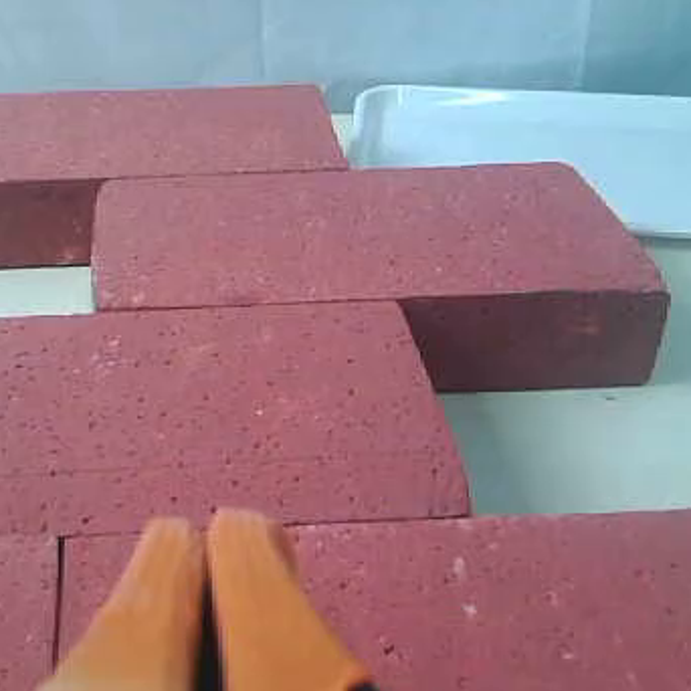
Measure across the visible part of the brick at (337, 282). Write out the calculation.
Physical size ≈ 23.5 cm
Edge pixels: (96, 292), (657, 271)
Apparent size = sqrt((657 - 96)^2 + (292 - 271)^2) = 561 px
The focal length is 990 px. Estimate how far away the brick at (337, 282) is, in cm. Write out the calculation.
Depth = focal length * physical size / apparent size = 990 * 23.5 / 561 = 41.5 cm
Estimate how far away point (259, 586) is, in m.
0.096
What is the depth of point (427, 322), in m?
0.412
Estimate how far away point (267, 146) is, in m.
0.528
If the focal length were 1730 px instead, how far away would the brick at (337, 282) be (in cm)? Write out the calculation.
Depth = focal length * physical size / apparent size = 1730 * 23.5 / 561 = 72.5 cm
